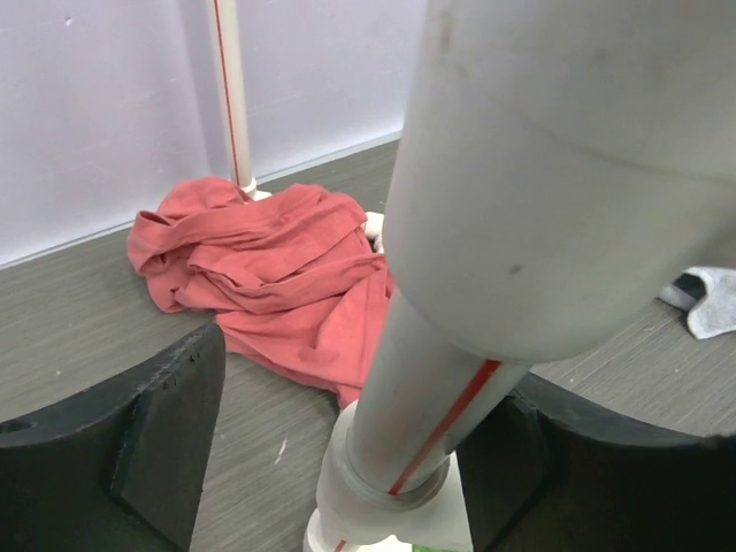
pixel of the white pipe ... column 415, row 415
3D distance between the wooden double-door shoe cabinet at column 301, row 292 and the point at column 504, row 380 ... Wooden double-door shoe cabinet not visible.
